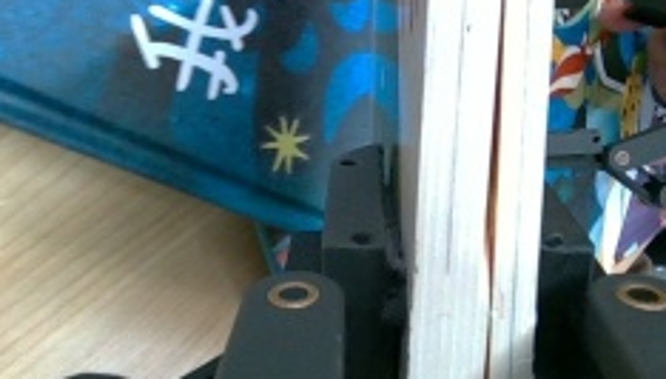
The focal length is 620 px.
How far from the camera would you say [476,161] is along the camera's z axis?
7.2 centimetres

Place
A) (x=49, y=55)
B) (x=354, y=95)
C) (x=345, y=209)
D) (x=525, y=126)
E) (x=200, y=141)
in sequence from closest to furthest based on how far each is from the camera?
(x=525, y=126), (x=345, y=209), (x=49, y=55), (x=200, y=141), (x=354, y=95)

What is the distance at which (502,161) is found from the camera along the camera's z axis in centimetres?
7.3

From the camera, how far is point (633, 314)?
2.80 inches

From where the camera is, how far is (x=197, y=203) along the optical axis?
21.6 centimetres

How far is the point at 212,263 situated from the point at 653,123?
246 mm

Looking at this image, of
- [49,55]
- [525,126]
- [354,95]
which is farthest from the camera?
[354,95]

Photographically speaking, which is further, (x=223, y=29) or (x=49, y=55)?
(x=223, y=29)

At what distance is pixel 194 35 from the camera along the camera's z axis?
0.594ft

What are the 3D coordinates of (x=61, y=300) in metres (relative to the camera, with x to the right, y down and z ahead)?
(-0.084, 0.034, 0.196)

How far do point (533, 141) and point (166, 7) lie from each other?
0.133m

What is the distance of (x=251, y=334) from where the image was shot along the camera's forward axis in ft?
0.230

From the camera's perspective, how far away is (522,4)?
0.070 m

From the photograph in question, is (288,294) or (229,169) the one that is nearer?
(288,294)

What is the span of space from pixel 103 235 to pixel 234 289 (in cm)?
5.0

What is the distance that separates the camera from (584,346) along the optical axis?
3.04 inches

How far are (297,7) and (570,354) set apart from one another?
14.7 cm

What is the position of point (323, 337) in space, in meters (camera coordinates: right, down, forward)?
(-0.001, 0.017, 0.069)

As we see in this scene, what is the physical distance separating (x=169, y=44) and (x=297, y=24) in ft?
0.138

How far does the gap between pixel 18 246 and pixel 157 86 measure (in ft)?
0.212

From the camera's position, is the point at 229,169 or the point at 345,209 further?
the point at 229,169

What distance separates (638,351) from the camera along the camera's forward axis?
0.064m

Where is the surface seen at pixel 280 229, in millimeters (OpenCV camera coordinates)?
(-17, 13, 209)
